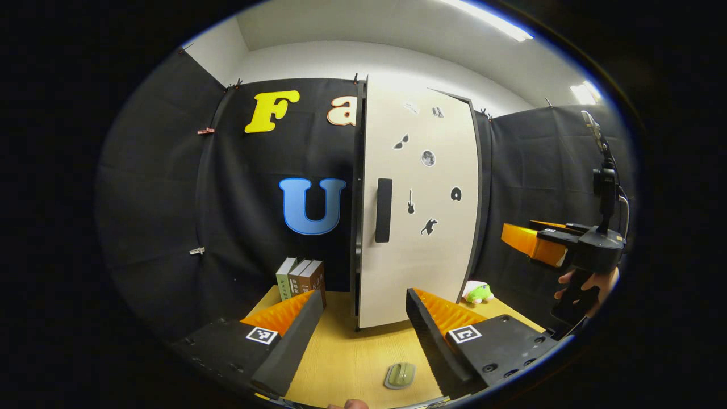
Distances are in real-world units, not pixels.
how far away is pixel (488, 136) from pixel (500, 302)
Roughly 125.6 centimeters.
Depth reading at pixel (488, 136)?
Roughly 102.1 centimeters.
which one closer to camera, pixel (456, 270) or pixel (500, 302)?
Pixel (456, 270).
